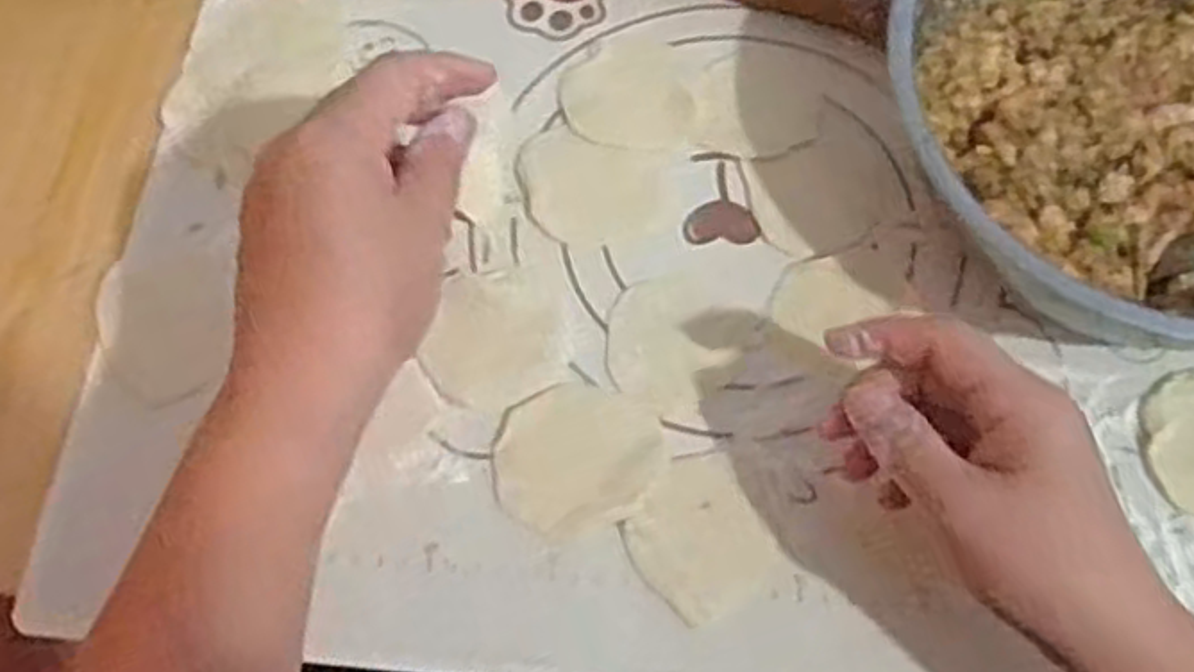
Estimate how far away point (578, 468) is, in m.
0.448
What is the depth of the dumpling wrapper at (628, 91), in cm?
51.8
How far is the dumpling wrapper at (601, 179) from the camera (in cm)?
49.7
